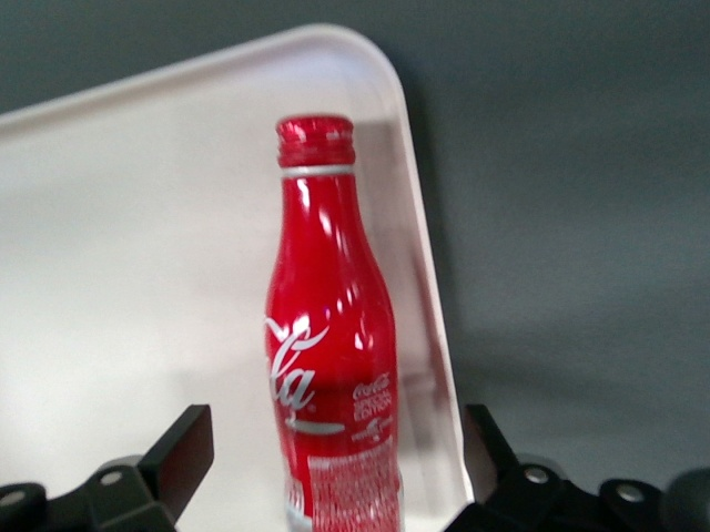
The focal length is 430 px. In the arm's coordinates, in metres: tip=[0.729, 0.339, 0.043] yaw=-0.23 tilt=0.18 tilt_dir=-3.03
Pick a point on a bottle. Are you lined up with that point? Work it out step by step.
Bottle: pixel (331, 355)
Going straight down, the gripper lands at: (336, 405)
Gap right in the image ≈ 0.000 m
Gap up in the image ≈ 0.019 m
Image right, in the arm's axes = (cos(yaw), sin(yaw)) = (cos(-0.23), sin(-0.23)) = (0.974, -0.228)
Image up, in the arm's axes = (-sin(yaw), cos(yaw)) = (0.228, 0.974)
Move = gap right × image right + gap up × image up = 0.000 × (0.974, -0.228) + 0.019 × (0.228, 0.974) = (0.004, 0.019) m
Target = tip + move = (0.729, 0.339) + (0.004, 0.019) = (0.733, 0.358) m
Distance to move = √(0.004² + 0.019²) = 0.019 m
Lined up (within 0.02 m)? 0.019 < 0.02, so yes
